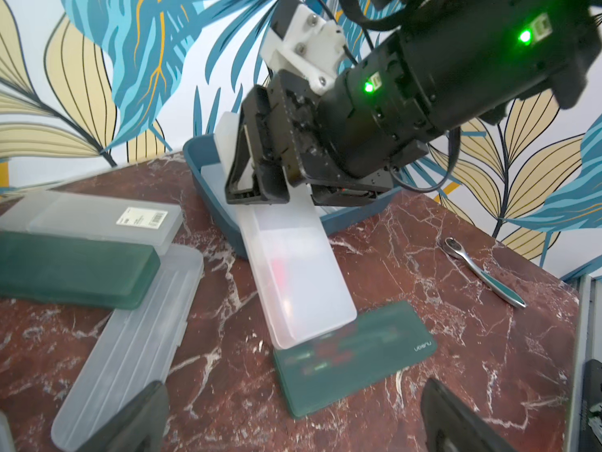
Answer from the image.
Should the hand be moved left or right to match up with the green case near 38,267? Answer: left
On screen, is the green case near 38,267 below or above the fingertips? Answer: above
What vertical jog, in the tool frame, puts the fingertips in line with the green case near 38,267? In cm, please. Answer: down 8.0
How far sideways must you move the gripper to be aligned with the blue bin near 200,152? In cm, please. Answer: left 16.0
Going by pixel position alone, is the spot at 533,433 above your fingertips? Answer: no
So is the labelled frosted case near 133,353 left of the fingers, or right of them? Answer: left
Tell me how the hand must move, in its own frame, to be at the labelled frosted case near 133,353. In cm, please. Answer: left 16.6, down 14.3, forward 13.8
